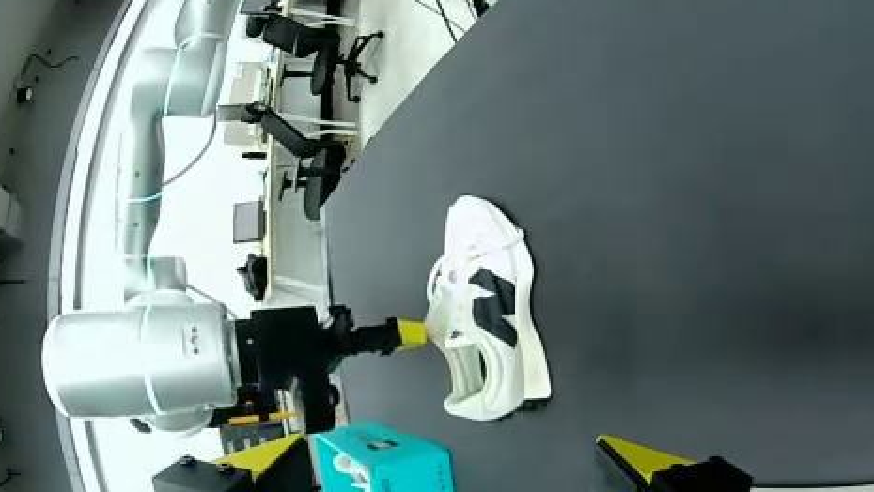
How about the shoe at 480,284, does it exceed 0.06 m across? yes
What depth would a depth sensor at the camera report for the shoe at 480,284? 0.459 m
What length does the shoe at 480,284 have? 0.280 m
